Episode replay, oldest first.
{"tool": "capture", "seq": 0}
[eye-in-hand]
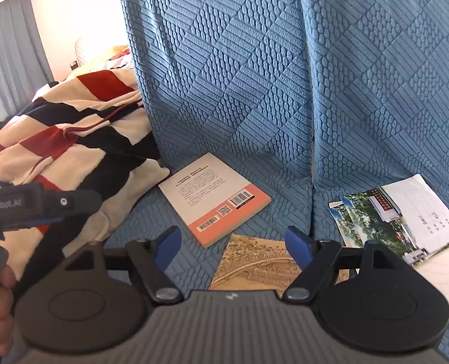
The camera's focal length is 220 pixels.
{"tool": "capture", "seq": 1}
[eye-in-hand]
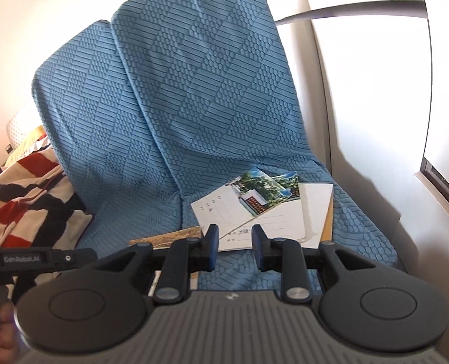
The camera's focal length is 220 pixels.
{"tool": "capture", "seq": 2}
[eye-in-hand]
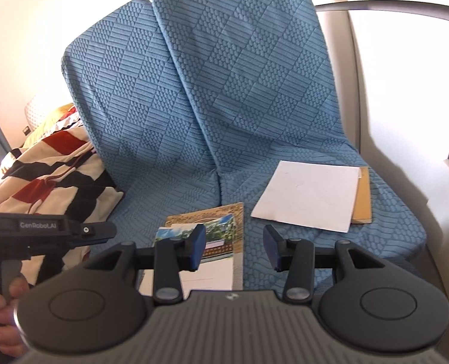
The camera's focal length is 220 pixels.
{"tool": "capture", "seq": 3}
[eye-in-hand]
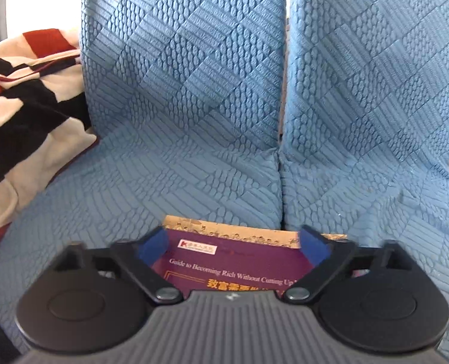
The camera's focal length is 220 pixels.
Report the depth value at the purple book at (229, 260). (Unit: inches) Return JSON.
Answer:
{"value_in": 6}
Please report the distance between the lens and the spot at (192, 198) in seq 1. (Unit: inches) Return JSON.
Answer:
{"value_in": 22}
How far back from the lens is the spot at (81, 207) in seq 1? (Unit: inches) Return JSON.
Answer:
{"value_in": 25}
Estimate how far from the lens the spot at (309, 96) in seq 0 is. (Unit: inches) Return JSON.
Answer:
{"value_in": 12}
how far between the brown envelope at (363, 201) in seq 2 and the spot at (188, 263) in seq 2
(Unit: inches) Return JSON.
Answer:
{"value_in": 15}
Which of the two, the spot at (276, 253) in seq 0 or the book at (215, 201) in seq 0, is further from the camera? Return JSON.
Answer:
{"value": "book at (215, 201) in seq 0"}
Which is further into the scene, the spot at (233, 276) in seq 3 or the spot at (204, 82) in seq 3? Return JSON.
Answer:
{"value": "spot at (204, 82) in seq 3"}
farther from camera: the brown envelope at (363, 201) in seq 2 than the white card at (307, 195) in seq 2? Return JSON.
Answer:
{"value": false}
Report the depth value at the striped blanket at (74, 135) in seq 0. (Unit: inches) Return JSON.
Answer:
{"value_in": 16}
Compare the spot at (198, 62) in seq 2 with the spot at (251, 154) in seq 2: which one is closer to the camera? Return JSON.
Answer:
{"value": "spot at (198, 62) in seq 2"}
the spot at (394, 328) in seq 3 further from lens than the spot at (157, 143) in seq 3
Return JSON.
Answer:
{"value": false}
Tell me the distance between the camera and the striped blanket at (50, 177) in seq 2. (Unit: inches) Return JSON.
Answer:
{"value_in": 21}
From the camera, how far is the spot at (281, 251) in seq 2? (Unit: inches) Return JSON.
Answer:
{"value_in": 4}
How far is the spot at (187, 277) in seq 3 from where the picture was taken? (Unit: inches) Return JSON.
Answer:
{"value_in": 5}
